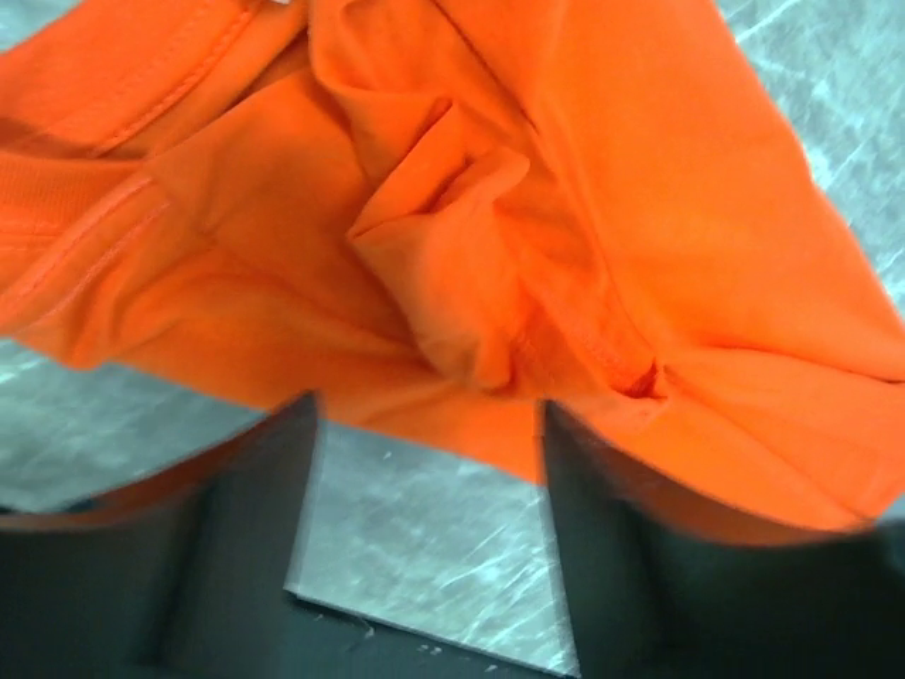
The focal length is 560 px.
* **the orange cloth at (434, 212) fingertip range:** 2.2 inches
